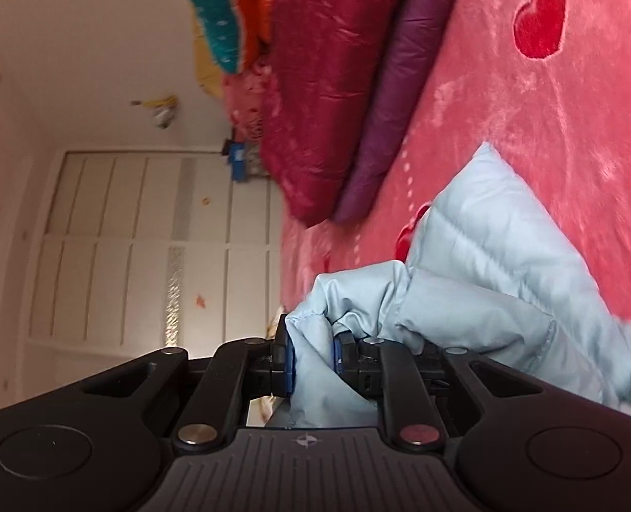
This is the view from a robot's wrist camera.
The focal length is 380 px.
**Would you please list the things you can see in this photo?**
I can see a black gripper, light blue padded fabric, a red and pink cover with heart shapes, folded maroon and purple padded fabric, and a pale paneled surface in the background.

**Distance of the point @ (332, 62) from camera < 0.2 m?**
no

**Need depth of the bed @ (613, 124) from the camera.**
0.14 m

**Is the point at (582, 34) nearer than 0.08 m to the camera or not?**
no

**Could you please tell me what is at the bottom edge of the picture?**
It is a black two-jawed gripper.

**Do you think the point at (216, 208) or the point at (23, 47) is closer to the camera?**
the point at (23, 47)

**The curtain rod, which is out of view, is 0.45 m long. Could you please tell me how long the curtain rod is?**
The curtain rod is 0.45 m long.

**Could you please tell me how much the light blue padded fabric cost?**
Can't tell from the photo.

